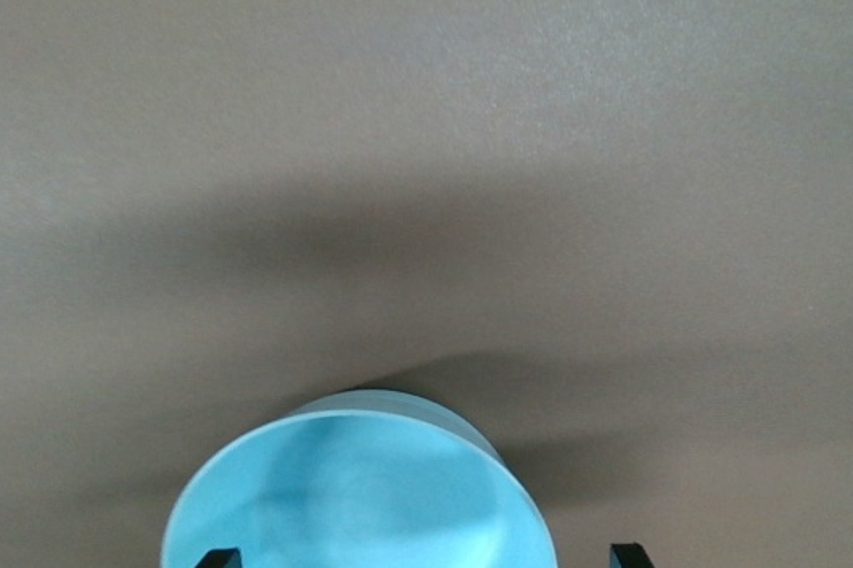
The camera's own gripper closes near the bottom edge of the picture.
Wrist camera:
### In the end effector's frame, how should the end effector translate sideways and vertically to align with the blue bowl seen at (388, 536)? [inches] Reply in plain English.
To line the gripper up with the blue bowl seen at (388, 536) in its own frame, it should move 0.7 inches left and 1.0 inches down.

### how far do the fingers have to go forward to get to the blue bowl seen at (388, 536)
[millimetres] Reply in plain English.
The remaining forward travel before the fingers are even with the blue bowl seen at (388, 536) is 69 millimetres.

